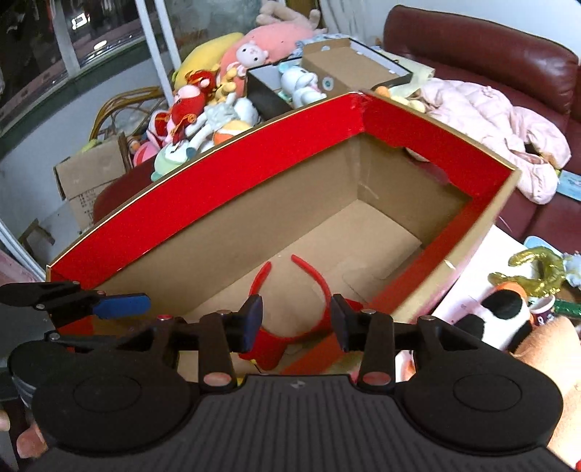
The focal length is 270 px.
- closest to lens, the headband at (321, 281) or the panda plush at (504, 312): the panda plush
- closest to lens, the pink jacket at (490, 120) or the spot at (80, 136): the pink jacket at (490, 120)
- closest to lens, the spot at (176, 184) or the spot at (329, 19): the spot at (176, 184)
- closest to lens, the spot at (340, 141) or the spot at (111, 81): the spot at (340, 141)
